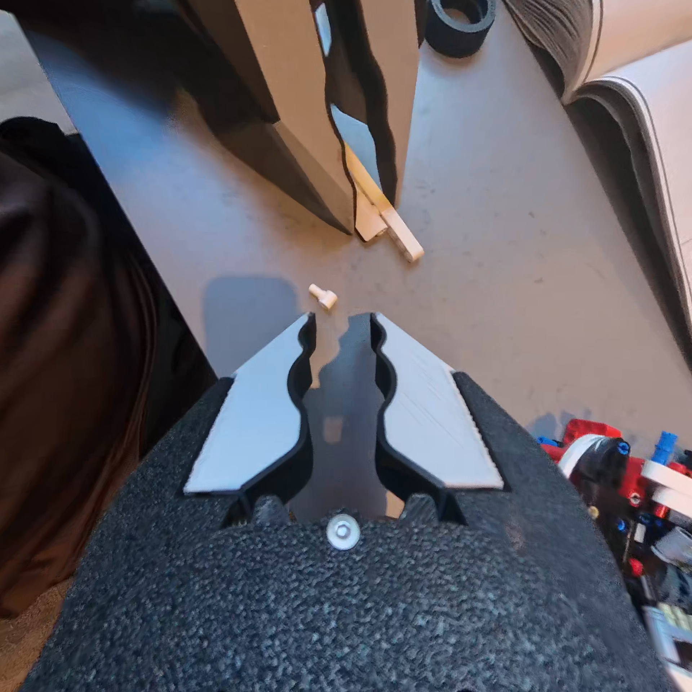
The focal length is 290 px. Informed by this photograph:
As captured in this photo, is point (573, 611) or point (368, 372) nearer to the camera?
point (573, 611)

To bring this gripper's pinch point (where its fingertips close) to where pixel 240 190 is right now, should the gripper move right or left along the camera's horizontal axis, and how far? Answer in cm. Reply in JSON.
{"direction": "left", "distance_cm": 5.8}

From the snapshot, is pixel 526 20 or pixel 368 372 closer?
pixel 368 372

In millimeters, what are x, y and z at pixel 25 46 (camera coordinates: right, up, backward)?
(-922, 860, -834)

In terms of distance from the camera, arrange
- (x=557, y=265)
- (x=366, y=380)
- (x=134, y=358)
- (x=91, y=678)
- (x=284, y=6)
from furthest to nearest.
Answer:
1. (x=134, y=358)
2. (x=557, y=265)
3. (x=366, y=380)
4. (x=284, y=6)
5. (x=91, y=678)

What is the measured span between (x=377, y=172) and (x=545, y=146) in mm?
115

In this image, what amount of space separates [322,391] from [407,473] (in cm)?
9.3

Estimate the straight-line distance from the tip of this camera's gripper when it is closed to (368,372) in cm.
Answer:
3.2

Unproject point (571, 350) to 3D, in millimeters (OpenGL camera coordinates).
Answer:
(137, -3, -176)

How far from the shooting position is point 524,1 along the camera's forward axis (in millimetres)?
187

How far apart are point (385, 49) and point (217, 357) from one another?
154 mm

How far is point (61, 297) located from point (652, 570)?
1.157ft

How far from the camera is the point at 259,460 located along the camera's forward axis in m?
0.068

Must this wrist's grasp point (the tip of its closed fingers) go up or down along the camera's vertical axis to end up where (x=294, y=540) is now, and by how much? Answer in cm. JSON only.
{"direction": "down", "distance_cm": 4.8}

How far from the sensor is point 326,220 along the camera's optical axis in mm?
166

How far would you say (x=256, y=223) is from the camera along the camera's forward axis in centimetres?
16.2

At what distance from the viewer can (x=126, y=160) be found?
15.6 cm

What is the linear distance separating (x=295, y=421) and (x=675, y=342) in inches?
9.79

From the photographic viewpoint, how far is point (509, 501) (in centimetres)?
6.1

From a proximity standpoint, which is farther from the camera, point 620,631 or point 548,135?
point 548,135

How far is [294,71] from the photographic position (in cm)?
10.6

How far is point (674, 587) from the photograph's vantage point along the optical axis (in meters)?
0.134

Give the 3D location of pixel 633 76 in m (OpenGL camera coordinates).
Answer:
(0.168, 0.157, -0.170)

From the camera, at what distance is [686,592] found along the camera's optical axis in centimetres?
13.3

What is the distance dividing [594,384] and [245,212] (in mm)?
228

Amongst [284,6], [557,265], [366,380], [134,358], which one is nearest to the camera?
[284,6]

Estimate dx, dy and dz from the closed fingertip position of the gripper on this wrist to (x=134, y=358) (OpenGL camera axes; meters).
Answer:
(-0.165, -0.023, -0.075)
